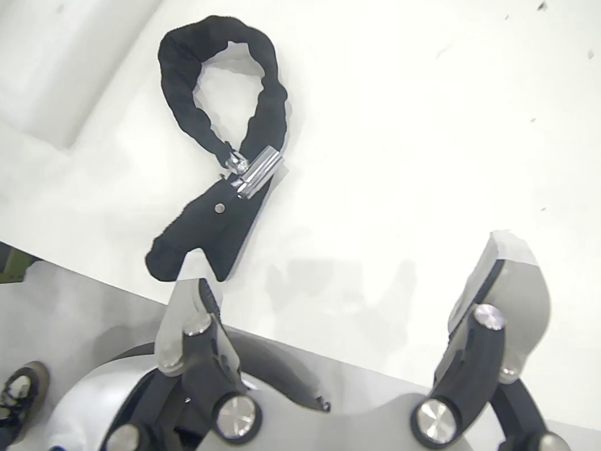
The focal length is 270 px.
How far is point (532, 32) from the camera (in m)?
0.248
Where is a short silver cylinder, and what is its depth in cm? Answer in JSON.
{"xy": [261, 169], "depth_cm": 21.1}
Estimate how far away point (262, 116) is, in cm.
22.3
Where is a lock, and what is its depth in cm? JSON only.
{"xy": [219, 136], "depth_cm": 23.8}
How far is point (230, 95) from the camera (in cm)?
23.8
